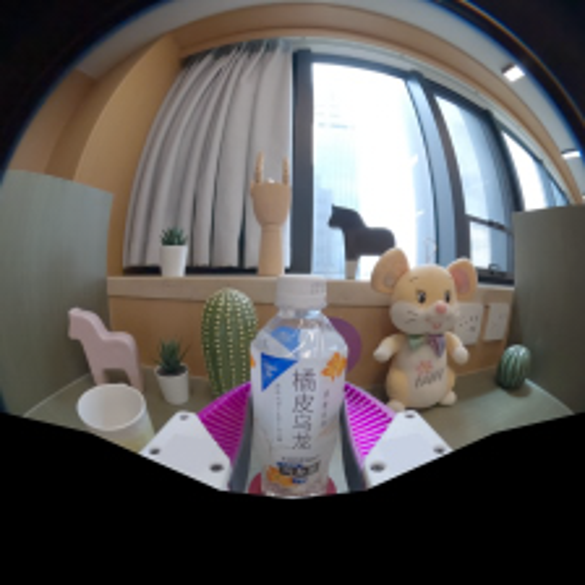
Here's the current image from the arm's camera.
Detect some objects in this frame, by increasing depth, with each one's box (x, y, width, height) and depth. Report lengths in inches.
1. mouse plush toy: [371, 248, 107, 165], 11.3 in
2. green cactus: [201, 287, 58, 110], 11.9 in
3. green cactus: [157, 340, 31, 36], 12.2 in
4. potted succulent: [154, 340, 37, 65], 12.3 in
5. green cactus: [159, 227, 29, 18], 15.5 in
6. potted succulent: [159, 227, 29, 50], 15.6 in
7. black horse figurine: [329, 206, 65, 73], 16.8 in
8. wooden hand model: [251, 154, 39, 123], 17.7 in
9. gray curtain: [123, 39, 169, 230], 24.4 in

